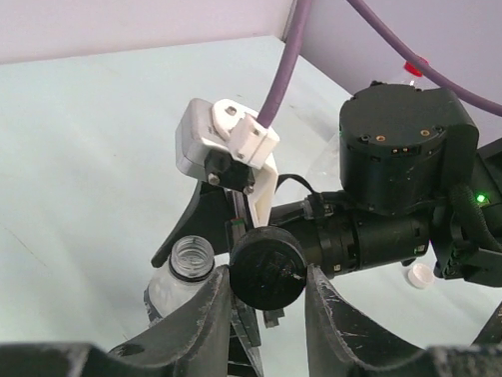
> Is pulling the white cap near <421, 276> to the right in the photo a way to move it away from the black bottle cap near <267, 264>?
yes
> If my eyes are on the black bottle cap near <267, 264> and I'm where the camera is, should I glance right or left to spot the white cap near <421, 276>?
right
> Consider two claims. First: the black bottle cap near <267, 264> is farther from the lens than the white cap near <421, 276>. Second: the white cap near <421, 276> is farther from the lens than the black bottle cap near <267, 264>. Which one is correct, the first claim or the second claim?
the second claim
> Advising a photographer using on-camera flash on two matching objects: which risks being overexposed, the black bottle cap near <267, 264> or the white cap near <421, 276>?
the black bottle cap
